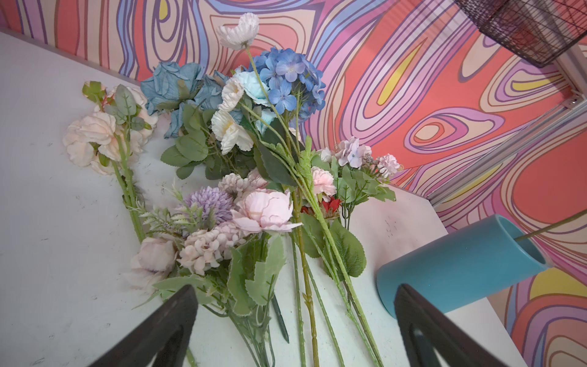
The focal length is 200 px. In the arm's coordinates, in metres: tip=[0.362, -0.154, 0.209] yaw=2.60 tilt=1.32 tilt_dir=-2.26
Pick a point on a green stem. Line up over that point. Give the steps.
Green stem: at (337, 348)
Spot straight below the gripper: (199, 363)
Gap right in the image ~ 0.172 m
Gap up in the image ~ 0.021 m
Image right, in the arm's axes = (cos(yaw), sin(yaw)) = (cos(2.60), sin(2.60)) = (-0.857, 0.516)
Image up, in the arm's axes = (-sin(yaw), cos(yaw)) = (-0.516, -0.857)
Move = gap right * image right + gap up * image up = 0.172 * (-0.857, 0.516) + 0.021 * (-0.516, -0.857) = (-0.158, 0.071) m
Target = tip + move = (0.362, -0.154) + (-0.158, 0.071) = (0.204, -0.083) m
Length of the move = sqrt((-0.158)**2 + 0.071**2) = 0.173 m
Lined up to begin with (within 0.02 m)? 0.173 >= 0.02, so no
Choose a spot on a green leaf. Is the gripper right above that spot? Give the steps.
Green leaf: at (172, 157)
Spot straight below the gripper: (199, 363)
Gap right in the image ~ -0.113 m
Gap up in the image ~ 0.210 m
Image right, in the arm's axes = (cos(yaw), sin(yaw)) = (cos(2.60), sin(2.60)) = (-0.857, 0.516)
Image up, in the arm's axes = (-sin(yaw), cos(yaw)) = (-0.516, -0.857)
Move = gap right * image right + gap up * image up = -0.113 * (-0.857, 0.516) + 0.210 * (-0.516, -0.857) = (-0.012, -0.238) m
Target = tip + move = (0.362, -0.154) + (-0.012, -0.238) = (0.350, -0.392) m
Length of the move = sqrt((-0.012)**2 + (-0.238)**2) = 0.238 m
Lined up (within 0.02 m)? 0.238 >= 0.02, so no
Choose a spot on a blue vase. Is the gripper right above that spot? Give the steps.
Blue vase: at (469, 264)
Spot straight below the gripper: (199, 363)
Gap right in the image ~ 0.281 m
Gap up in the image ~ 0.088 m
Image right, in the arm's axes = (cos(yaw), sin(yaw)) = (cos(2.60), sin(2.60)) = (-0.857, 0.516)
Image up, in the arm's axes = (-sin(yaw), cos(yaw)) = (-0.516, -0.857)
Move = gap right * image right + gap up * image up = 0.281 * (-0.857, 0.516) + 0.088 * (-0.516, -0.857) = (-0.286, 0.070) m
Target = tip + move = (0.362, -0.154) + (-0.286, 0.070) = (0.076, -0.084) m
Length of the move = sqrt((-0.286)**2 + 0.070**2) = 0.294 m
Lined up (within 0.02 m)? 0.294 >= 0.02, so no
